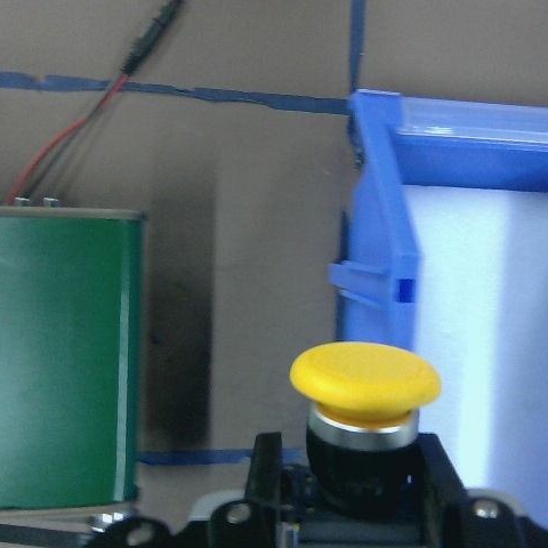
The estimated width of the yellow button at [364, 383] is forty millimetres.
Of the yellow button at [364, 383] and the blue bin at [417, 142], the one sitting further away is the blue bin.
